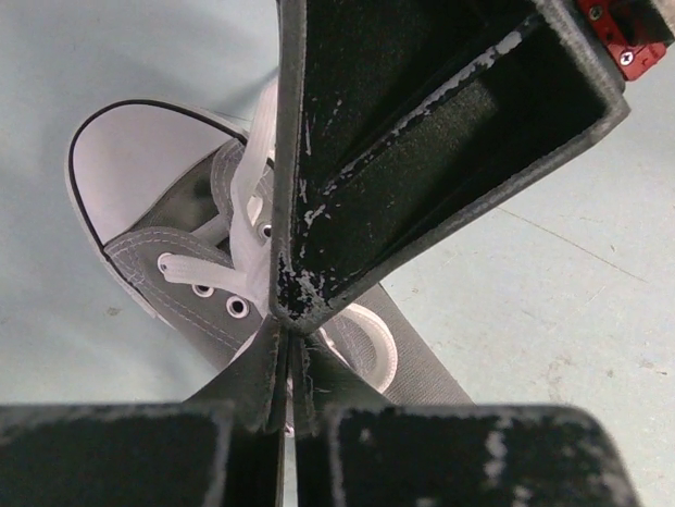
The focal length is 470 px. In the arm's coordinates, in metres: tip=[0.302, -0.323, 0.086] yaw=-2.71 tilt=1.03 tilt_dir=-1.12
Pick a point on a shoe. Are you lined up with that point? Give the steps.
Shoe: at (169, 171)
Going straight down, the gripper lands at: (291, 317)
Gap right in the picture: about -0.052 m
Gap up in the picture: about 0.061 m
Picture right, in the arm's axes = (cos(yaw), sin(yaw)) = (cos(-2.71), sin(-2.71)) = (-0.908, -0.418)
Picture up, in the arm's axes = (-sin(yaw), cos(yaw)) = (0.418, -0.908)
Move = gap right * picture right + gap up * picture up = -0.052 * (-0.908, -0.418) + 0.061 * (0.418, -0.908) = (0.073, -0.034) m
Goal = tip + move = (0.302, -0.323) + (0.073, -0.034) = (0.375, -0.357) m
Length of the move = sqrt(0.073^2 + (-0.034)^2) = 0.081 m
Lined up (within 0.02 m)? 0.081 >= 0.02, so no
